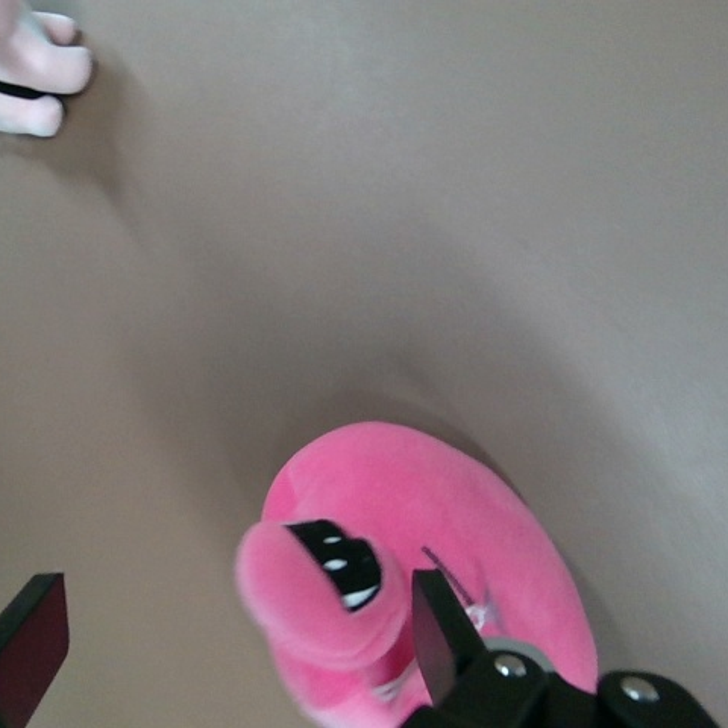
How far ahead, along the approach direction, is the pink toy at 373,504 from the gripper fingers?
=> 3.5 in
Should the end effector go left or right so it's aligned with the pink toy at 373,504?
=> Right
